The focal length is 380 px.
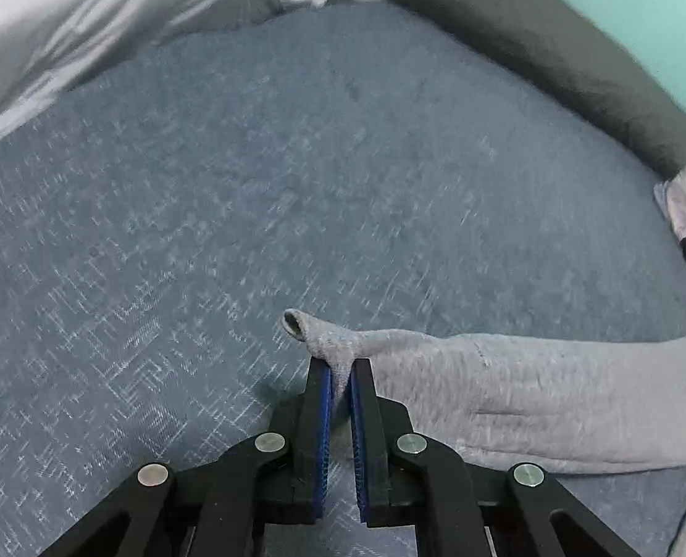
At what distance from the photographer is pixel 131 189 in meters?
0.235

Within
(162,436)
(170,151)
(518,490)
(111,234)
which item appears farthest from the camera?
(170,151)

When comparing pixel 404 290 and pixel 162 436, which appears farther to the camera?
pixel 404 290

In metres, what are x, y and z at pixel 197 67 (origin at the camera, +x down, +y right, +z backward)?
(-0.215, -0.150, -0.329)

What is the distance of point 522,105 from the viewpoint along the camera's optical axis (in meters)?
0.546

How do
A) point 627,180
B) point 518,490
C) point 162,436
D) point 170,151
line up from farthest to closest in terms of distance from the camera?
1. point 627,180
2. point 170,151
3. point 162,436
4. point 518,490

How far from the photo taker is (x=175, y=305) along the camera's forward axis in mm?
207

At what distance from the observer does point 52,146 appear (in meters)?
0.227

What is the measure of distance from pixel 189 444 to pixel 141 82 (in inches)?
12.41

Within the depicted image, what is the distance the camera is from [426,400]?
0.543ft

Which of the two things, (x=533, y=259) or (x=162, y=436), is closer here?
(x=162, y=436)

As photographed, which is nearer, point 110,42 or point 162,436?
point 162,436

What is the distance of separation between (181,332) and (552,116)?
68.4 cm

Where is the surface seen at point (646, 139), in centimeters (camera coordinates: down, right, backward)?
(-29.3, 65.3, -59.0)

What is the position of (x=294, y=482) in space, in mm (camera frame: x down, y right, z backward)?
(42, -10, -71)

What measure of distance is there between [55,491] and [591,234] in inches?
22.04

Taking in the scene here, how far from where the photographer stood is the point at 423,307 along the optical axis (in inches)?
10.45

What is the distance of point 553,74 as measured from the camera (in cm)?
59.8

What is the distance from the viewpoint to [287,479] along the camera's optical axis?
72mm

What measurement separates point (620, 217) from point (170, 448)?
2.032ft

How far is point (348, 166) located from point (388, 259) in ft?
0.319

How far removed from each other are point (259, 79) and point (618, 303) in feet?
1.514

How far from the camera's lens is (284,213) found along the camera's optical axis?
0.269 metres
